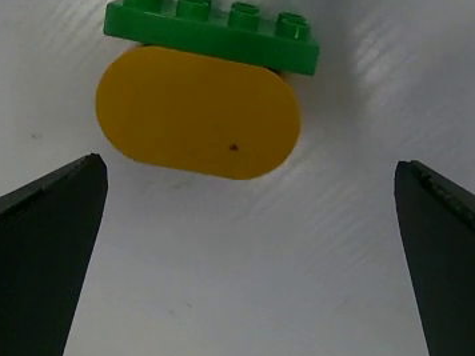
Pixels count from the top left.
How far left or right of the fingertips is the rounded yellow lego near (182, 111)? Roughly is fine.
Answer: 2 centimetres left.
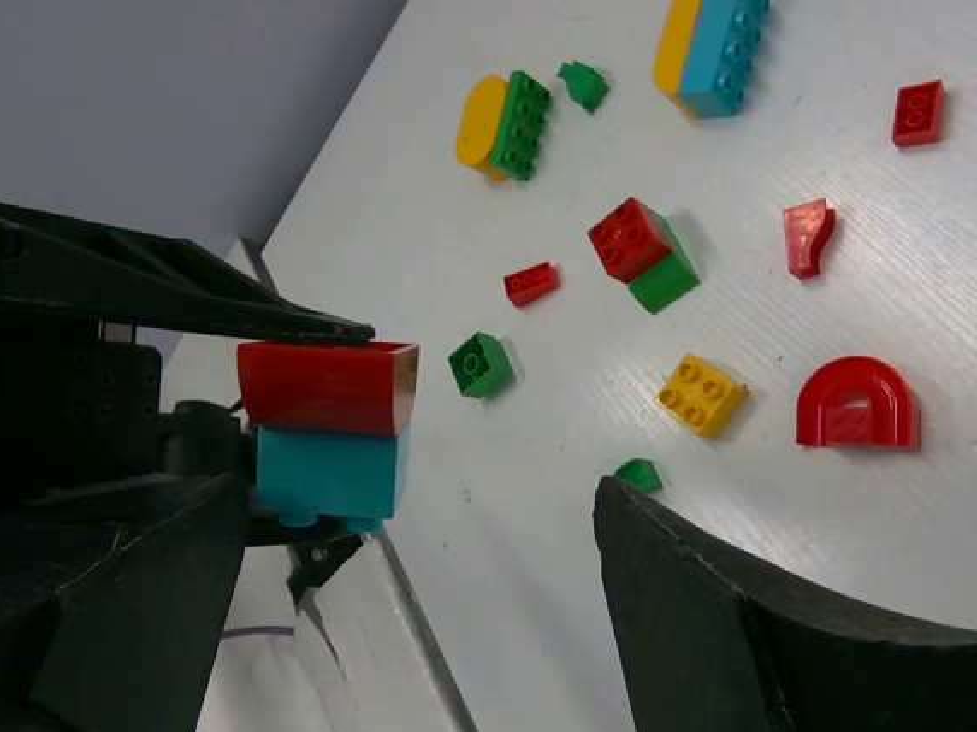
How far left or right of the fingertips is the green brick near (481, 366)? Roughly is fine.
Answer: 3 centimetres right.
